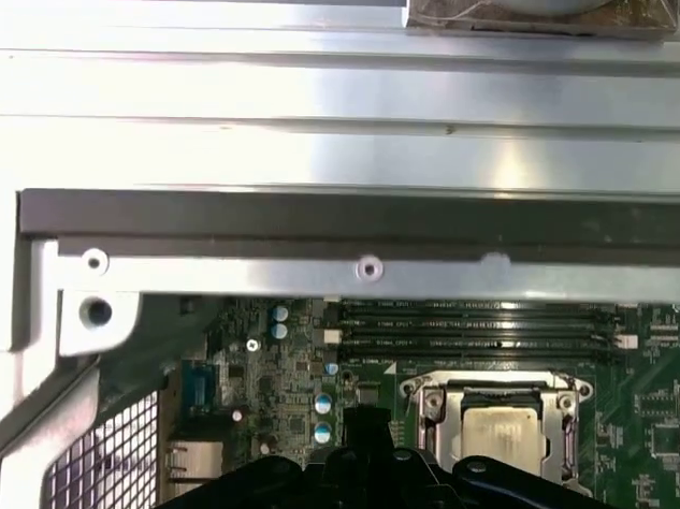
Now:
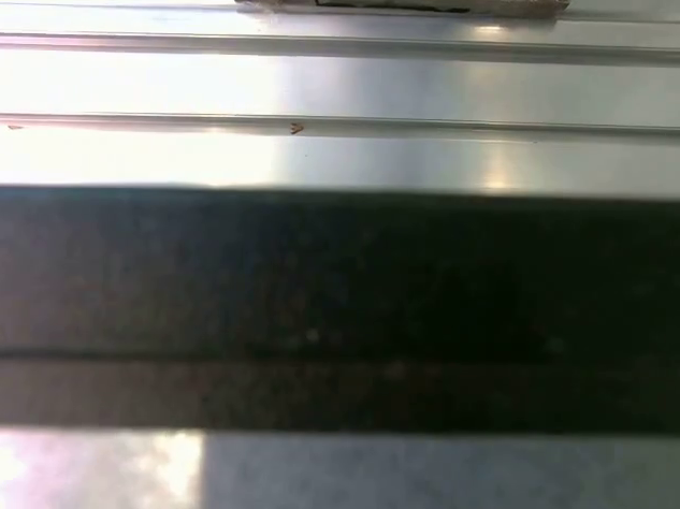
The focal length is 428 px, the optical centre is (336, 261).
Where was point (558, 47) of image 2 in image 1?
[661, 64]
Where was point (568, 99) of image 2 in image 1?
[668, 106]
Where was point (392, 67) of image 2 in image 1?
[529, 81]
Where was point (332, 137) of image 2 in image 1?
[482, 137]
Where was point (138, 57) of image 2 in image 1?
[330, 71]
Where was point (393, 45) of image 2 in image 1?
[530, 63]
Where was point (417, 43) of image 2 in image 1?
[549, 61]
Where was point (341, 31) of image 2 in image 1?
[490, 51]
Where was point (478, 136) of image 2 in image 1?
[594, 137]
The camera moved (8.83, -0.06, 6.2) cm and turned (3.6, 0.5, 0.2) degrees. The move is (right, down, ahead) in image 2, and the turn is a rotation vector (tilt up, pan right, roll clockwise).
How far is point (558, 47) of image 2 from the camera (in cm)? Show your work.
Same point in image 1: (661, 64)
Lens distortion: small
Corrected for the turn = (661, 64) rotated by (-3.6, -0.5, -0.2) degrees = (646, 96)
Disparity in x = 646 - 558 = 88 px
Pixels from centre = 646 - 336 = 310 px
Depth = (focal length · move right - pixels from centre · move ahead) / disparity = (428 · 8.83 - 310 · 6.2) / 88 = (3779.24 - 1922) / 88 = 1857.24 / 88 = 21.1 cm
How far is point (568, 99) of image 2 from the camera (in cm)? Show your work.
Same point in image 1: (668, 106)
Lens distortion: small
Corrected for the turn = (668, 106) rotated by (-3.6, -0.5, -0.2) degrees = (655, 136)
Disparity in x = 655 - 568 = 87 px
Pixels from centre = 655 - 336 = 319 px
Depth = (focal length · move right - pixels from centre · move ahead) / disparity = (428 · 8.83 - 319 · 6.2) / 87 = (3779.24 - 1977.8) / 87 = 1801.44 / 87 = 20.7 cm
